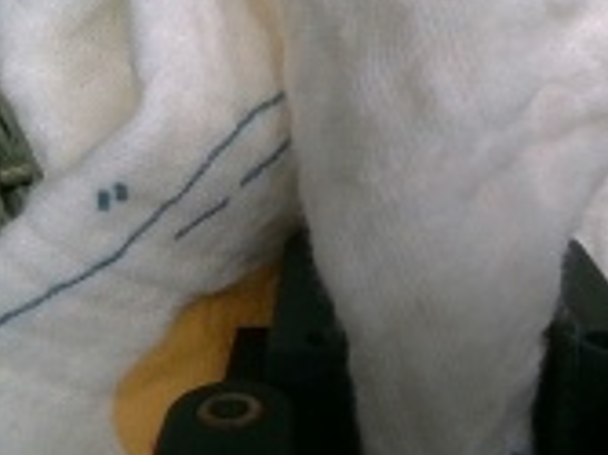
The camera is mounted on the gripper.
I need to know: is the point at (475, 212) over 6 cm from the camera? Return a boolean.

True

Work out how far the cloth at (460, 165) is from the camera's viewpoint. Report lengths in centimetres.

7.5 cm

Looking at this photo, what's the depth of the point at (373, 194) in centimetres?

7.7 cm

